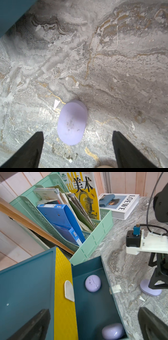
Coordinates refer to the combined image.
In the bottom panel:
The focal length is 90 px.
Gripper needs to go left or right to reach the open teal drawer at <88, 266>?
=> left
